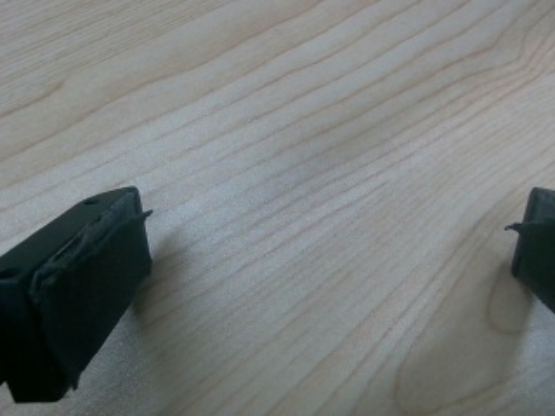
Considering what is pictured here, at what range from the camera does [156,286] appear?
0.332 feet

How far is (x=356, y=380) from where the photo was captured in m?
0.09

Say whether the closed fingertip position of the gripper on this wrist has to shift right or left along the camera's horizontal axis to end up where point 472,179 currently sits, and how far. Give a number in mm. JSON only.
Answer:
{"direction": "right", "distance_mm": 41}

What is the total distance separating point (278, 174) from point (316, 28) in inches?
2.32

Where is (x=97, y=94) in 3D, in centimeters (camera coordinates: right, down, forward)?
(-5.8, -3.7, 12.5)

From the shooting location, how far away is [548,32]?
5.04 inches

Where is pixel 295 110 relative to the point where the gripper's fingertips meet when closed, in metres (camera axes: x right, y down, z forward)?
(-0.012, -0.038, 0.008)

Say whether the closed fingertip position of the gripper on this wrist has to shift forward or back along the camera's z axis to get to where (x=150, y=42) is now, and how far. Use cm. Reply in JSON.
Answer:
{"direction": "forward", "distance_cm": 2.0}

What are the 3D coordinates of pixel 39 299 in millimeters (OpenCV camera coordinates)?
(-35, 14, 58)

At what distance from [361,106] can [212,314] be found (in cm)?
7.7

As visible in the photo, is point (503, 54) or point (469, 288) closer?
point (469, 288)

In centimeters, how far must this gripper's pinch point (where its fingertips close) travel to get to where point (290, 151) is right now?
2.7

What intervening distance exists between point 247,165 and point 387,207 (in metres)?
0.04

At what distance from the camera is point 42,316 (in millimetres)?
58

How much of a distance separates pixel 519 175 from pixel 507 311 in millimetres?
41

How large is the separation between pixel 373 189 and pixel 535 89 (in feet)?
0.22

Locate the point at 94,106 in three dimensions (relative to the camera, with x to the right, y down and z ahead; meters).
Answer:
(-0.058, -0.032, 0.123)

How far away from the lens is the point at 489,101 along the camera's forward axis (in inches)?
4.65

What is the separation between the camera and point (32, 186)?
0.11 meters

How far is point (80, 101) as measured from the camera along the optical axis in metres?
0.12

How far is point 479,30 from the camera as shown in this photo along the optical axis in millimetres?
129

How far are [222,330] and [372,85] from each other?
0.09 m

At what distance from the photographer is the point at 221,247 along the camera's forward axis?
10.4 centimetres

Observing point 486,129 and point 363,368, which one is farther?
point 486,129

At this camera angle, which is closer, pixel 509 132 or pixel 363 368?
pixel 363 368
